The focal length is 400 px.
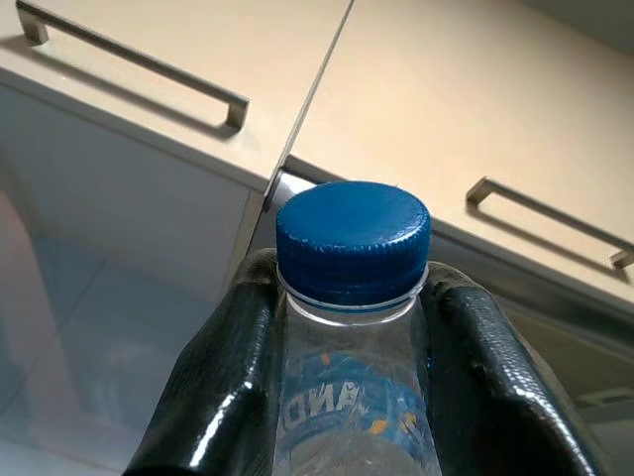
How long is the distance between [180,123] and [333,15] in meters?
0.279

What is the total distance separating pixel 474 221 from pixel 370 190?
0.325 m

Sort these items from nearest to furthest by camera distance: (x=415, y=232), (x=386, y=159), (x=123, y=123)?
(x=415, y=232)
(x=123, y=123)
(x=386, y=159)

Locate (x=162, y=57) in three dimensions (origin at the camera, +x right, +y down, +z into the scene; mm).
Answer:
(-138, -158, 362)

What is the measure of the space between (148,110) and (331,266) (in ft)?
1.030

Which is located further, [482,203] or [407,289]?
[482,203]

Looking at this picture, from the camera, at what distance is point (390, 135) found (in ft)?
1.346

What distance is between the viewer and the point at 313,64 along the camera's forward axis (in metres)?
0.430

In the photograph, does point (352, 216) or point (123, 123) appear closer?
point (352, 216)

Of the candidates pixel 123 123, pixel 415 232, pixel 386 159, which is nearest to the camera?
pixel 415 232

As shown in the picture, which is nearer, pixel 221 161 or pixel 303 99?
pixel 221 161

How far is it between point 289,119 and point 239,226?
0.365 ft

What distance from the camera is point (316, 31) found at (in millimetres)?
468

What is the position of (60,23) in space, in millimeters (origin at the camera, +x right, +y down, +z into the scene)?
(-205, -168, 322)

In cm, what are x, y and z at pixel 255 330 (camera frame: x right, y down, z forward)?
(-1.0, 1.6, 6.5)

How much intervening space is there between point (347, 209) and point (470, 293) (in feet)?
0.090

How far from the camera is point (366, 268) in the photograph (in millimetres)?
66

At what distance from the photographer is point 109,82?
1.087ft

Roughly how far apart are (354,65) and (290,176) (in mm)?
186

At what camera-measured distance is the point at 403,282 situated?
7.0 centimetres

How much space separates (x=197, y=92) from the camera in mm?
352

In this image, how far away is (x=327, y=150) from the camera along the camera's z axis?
37.4 cm

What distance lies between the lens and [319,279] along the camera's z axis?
6.8 centimetres
